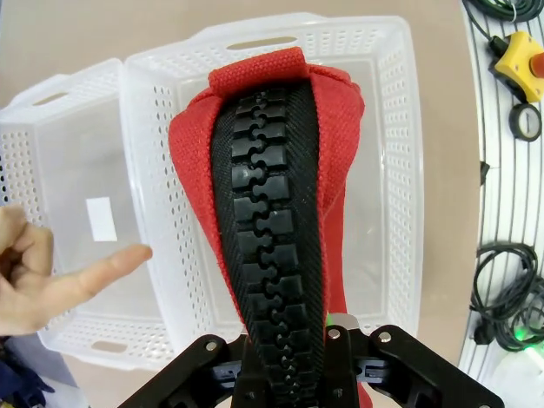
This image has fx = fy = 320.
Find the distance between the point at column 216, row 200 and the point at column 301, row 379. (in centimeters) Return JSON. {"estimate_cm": 5.2}
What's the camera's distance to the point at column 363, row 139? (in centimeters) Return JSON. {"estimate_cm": 27.2}
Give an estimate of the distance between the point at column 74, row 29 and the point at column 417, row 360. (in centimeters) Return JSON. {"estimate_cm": 42.3}
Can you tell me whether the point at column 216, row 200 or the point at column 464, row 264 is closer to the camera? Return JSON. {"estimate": "point at column 216, row 200"}
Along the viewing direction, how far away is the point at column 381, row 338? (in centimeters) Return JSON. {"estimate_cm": 9.6}
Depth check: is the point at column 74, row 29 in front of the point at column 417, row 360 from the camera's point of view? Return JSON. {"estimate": false}
